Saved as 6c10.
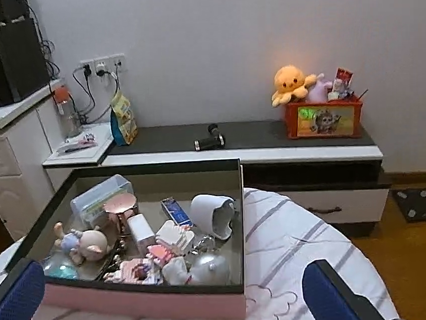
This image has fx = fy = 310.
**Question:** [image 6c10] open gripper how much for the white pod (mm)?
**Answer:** That'd be about 57 mm.

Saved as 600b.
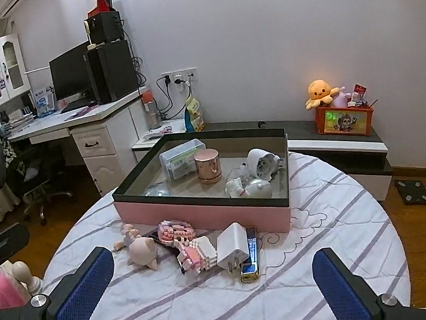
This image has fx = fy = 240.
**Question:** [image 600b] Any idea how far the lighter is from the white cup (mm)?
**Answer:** I get 190 mm.

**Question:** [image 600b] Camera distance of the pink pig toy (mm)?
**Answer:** It's 301 mm away.

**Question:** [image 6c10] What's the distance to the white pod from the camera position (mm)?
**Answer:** Depth: 386 mm.

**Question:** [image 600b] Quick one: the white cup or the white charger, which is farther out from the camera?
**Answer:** the white cup

